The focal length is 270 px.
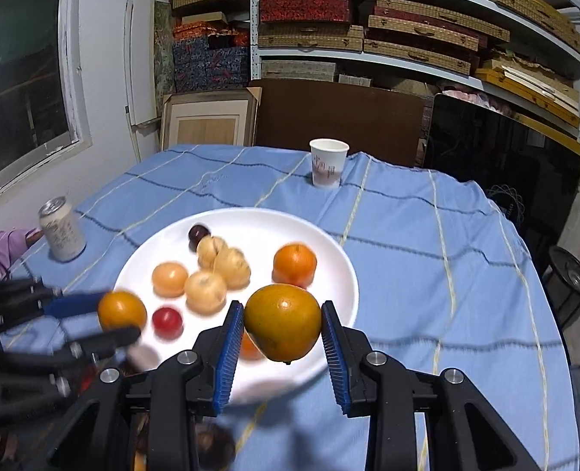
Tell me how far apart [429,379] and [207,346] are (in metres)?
0.077

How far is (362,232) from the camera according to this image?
39.3 centimetres

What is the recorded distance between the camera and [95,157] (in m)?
1.125

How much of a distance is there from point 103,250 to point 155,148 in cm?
144.5

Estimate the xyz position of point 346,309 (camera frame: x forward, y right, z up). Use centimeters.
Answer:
(24.0, 5.3, -6.9)

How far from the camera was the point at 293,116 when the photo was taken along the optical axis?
126.3cm

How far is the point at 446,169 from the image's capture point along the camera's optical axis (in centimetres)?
107.2

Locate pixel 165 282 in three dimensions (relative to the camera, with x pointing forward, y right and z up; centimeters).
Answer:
(25.8, -13.3, -4.9)

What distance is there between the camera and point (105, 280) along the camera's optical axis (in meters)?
0.286

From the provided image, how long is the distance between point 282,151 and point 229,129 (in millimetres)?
837

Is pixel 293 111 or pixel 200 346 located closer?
pixel 200 346

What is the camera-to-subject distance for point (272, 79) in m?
1.211

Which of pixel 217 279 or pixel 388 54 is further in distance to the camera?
pixel 388 54

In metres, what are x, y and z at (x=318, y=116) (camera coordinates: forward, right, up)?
(1.231, 0.143, 0.592)

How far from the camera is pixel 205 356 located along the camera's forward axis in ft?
0.261

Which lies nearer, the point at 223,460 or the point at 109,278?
the point at 223,460

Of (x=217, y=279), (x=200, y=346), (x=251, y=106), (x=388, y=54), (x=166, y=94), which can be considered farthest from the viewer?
(x=166, y=94)

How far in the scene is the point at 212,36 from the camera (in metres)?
1.259

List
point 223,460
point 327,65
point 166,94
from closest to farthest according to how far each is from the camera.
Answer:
point 223,460, point 327,65, point 166,94

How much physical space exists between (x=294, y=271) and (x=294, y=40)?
127.5 cm

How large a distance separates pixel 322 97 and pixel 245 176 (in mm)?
892

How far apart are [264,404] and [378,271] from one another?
21.4 centimetres

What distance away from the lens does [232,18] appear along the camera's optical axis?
135.5 centimetres
